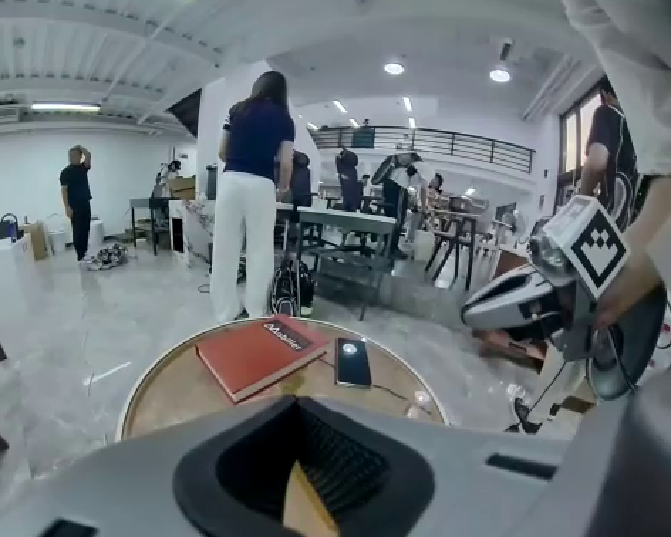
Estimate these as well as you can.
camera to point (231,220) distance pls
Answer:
1.142 meters.
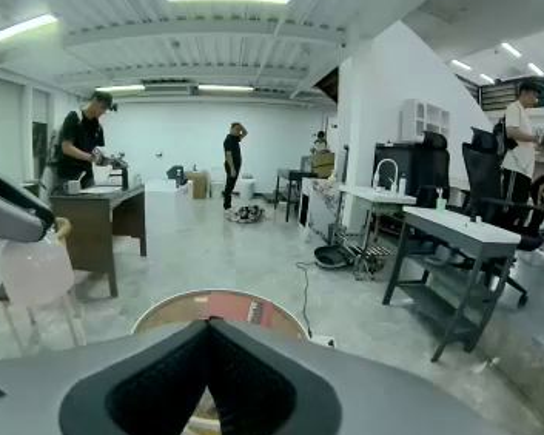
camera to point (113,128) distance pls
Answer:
4.665 meters.
